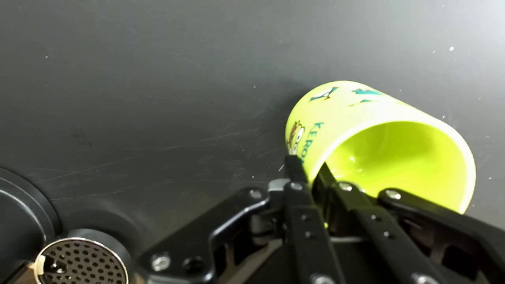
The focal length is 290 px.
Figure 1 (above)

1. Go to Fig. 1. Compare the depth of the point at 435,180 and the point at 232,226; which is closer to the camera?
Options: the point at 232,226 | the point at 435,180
the point at 232,226
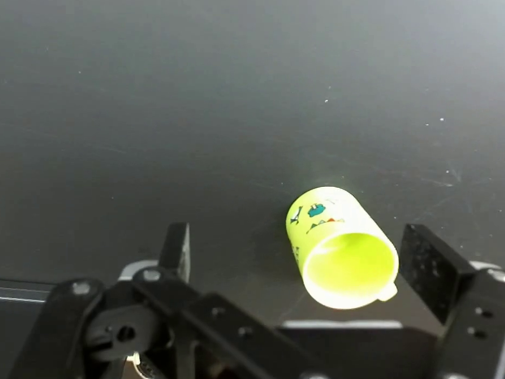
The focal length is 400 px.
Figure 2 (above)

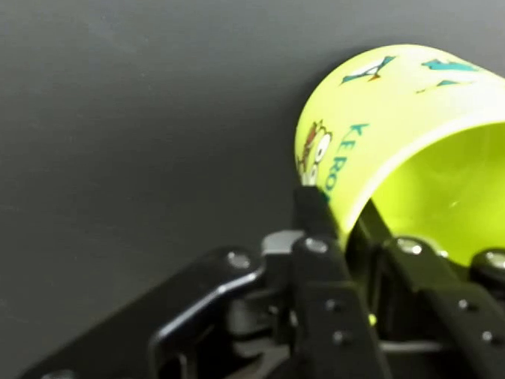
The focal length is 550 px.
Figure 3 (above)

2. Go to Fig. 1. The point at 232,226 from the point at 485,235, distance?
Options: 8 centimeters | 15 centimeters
8 centimeters
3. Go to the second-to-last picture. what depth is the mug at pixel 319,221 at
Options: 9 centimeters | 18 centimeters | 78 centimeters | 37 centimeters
37 centimeters
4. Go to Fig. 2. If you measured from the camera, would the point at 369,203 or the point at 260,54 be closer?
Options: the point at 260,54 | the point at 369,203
the point at 260,54
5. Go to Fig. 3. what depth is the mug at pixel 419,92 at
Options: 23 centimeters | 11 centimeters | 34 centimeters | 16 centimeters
16 centimeters
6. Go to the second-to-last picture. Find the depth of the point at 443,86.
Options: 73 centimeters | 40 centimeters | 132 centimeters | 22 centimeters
40 centimeters
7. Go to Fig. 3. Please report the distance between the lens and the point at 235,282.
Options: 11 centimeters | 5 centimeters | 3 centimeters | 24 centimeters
11 centimeters
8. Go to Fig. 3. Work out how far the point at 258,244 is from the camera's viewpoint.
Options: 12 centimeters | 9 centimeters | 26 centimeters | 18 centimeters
26 centimeters
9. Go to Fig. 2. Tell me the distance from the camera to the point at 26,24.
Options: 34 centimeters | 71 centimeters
34 centimeters
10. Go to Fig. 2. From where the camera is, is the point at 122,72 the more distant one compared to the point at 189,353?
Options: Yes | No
Yes
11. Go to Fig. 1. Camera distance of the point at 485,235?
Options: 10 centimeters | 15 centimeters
10 centimeters
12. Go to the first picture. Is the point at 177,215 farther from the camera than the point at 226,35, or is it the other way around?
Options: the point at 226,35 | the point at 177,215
the point at 177,215
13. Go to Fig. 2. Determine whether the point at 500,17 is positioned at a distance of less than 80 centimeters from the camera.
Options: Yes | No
Yes
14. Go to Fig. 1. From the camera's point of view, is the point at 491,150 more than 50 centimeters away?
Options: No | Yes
No
